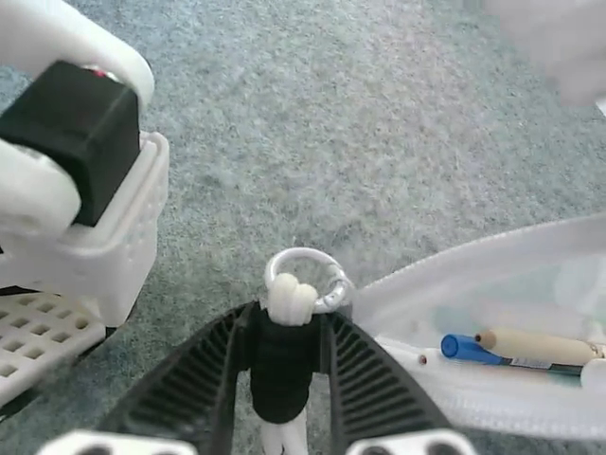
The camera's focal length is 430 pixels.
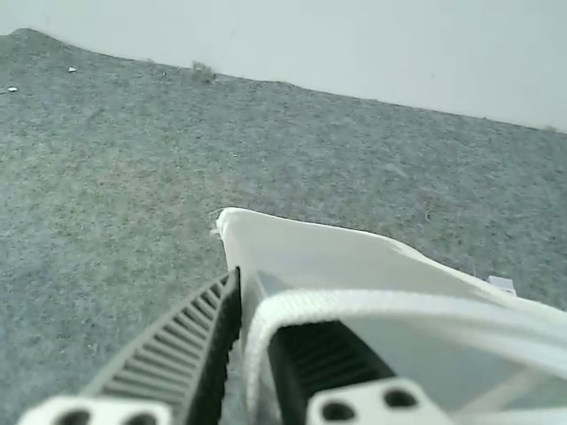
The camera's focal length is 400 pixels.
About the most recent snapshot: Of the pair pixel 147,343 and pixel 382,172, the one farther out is pixel 382,172.
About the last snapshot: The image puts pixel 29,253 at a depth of 0.292 metres.
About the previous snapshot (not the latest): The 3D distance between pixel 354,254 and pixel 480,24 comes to 0.318 metres.
